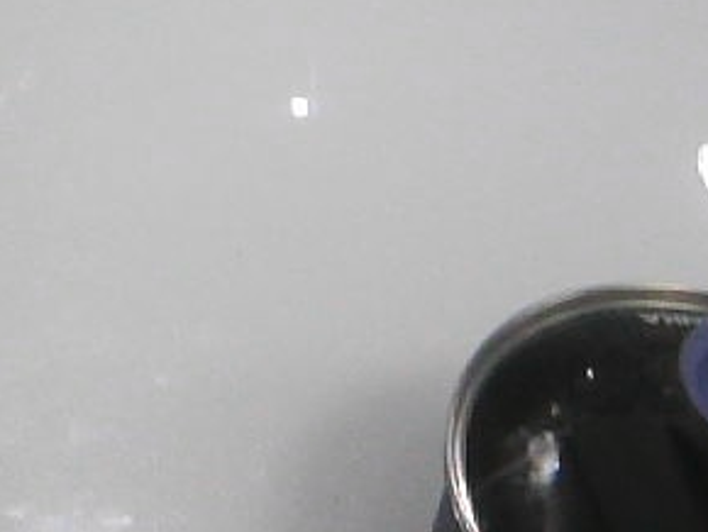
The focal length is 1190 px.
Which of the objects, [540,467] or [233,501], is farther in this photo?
[233,501]

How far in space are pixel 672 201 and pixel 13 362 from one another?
33.2 centimetres

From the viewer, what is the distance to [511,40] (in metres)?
0.70

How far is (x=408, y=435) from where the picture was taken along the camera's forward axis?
491 millimetres

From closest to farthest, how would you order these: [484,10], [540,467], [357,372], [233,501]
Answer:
[540,467], [233,501], [357,372], [484,10]

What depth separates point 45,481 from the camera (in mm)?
452

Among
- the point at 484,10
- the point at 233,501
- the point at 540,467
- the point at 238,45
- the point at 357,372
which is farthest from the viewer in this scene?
the point at 484,10

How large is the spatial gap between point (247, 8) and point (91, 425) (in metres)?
0.31

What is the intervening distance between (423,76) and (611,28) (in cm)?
13.3

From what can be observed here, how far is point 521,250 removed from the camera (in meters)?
0.57

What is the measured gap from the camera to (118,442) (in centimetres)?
47.0

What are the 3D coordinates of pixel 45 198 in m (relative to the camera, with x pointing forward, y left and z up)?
(0.561, 0.147, 0.032)

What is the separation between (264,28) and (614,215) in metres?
0.23

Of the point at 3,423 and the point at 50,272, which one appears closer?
the point at 3,423

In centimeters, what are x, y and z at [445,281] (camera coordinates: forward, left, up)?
(55.4, -4.2, -0.7)

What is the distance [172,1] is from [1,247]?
221mm

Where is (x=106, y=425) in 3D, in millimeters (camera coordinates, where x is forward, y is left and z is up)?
(474, 99, -64)

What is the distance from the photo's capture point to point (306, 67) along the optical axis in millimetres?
659

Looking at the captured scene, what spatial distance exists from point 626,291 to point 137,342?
204 millimetres

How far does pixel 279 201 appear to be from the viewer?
22.81 inches

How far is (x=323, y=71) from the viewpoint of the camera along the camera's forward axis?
25.89 inches

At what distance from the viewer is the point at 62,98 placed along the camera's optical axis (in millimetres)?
616

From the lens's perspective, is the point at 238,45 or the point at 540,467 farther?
the point at 238,45
